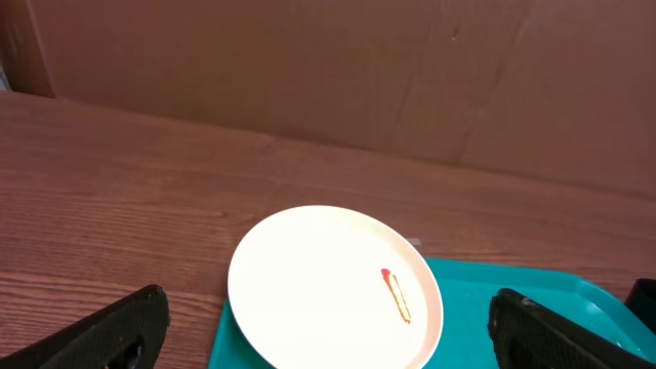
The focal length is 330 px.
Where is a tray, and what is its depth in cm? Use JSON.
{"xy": [469, 281], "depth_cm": 36.1}
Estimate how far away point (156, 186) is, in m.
0.40
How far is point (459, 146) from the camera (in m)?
0.62
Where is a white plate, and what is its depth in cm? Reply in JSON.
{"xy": [322, 316], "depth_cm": 27.9}
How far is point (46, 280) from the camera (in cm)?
26.7
